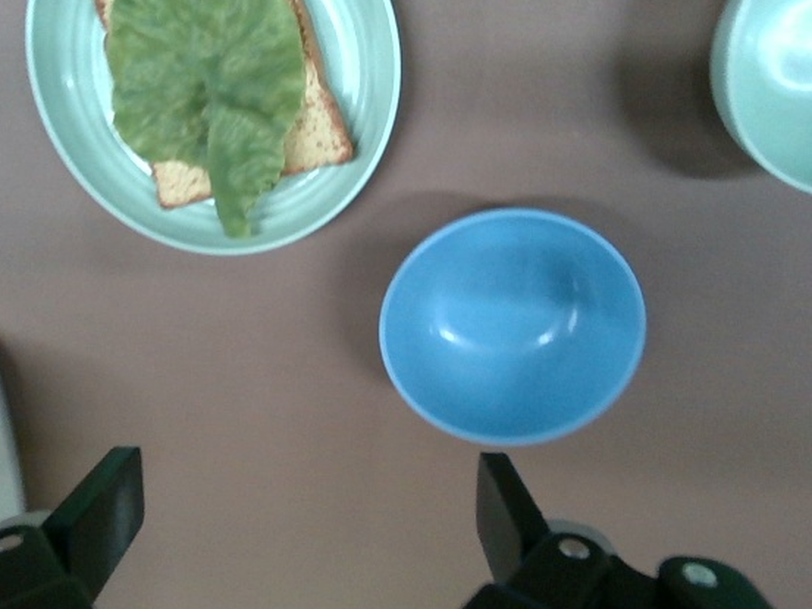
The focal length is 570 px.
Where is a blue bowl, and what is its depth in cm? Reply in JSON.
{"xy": [513, 323], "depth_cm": 34.3}
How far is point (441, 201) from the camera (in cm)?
33.4
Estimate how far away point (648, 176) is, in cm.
31.5
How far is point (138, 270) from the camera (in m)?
0.370
